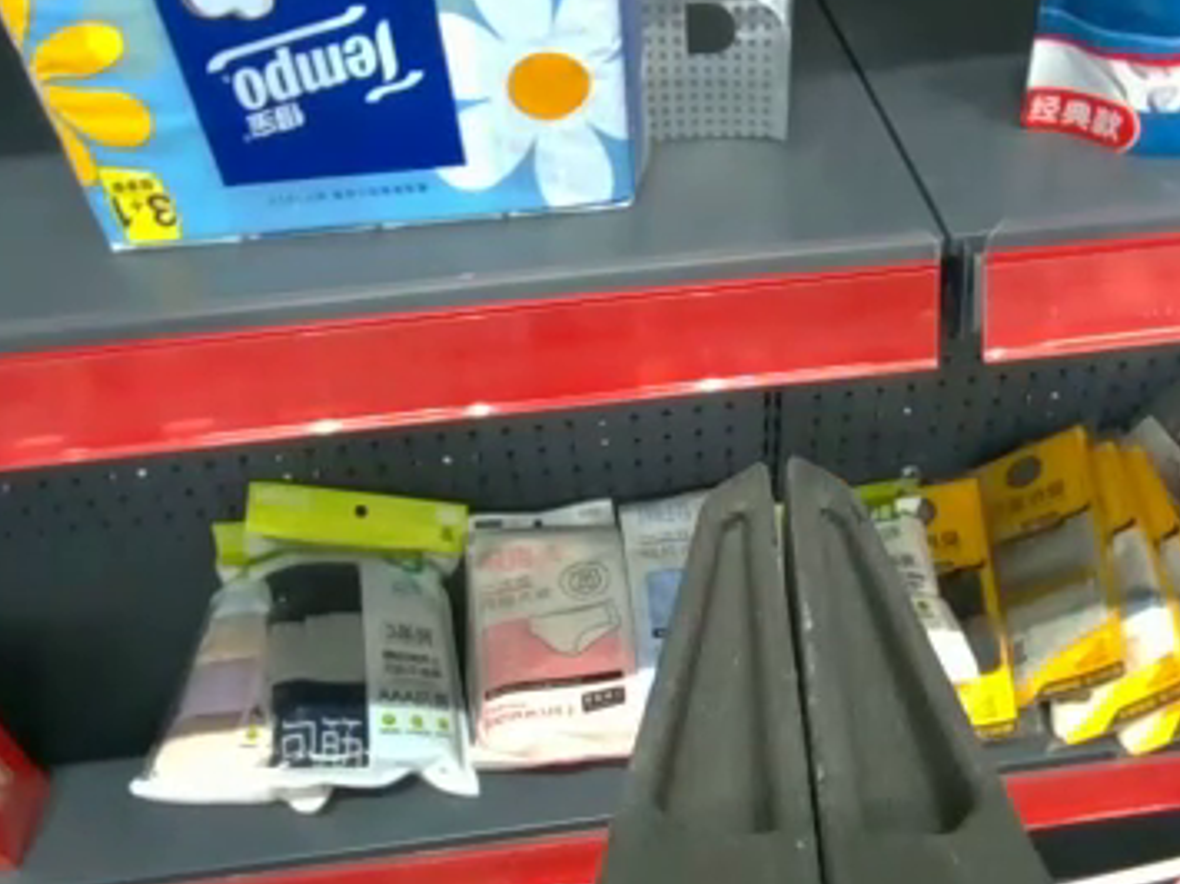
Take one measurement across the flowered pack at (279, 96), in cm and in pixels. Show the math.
Real size ≈ 20.5 cm
Edges: (41, 96), (636, 96)
Size in the image = 636 - 41 = 595 px
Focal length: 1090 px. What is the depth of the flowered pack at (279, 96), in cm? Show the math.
Depth = focal length · real size / size in the image = 1090 · 20.5 / 595 = 37.6 cm
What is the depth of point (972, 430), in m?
0.874
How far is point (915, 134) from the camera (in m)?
0.473
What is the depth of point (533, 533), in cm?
81.0
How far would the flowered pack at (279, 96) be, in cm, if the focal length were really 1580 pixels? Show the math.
Depth = focal length · real size / size in the image = 1580 · 20.5 / 595 = 54.4 cm
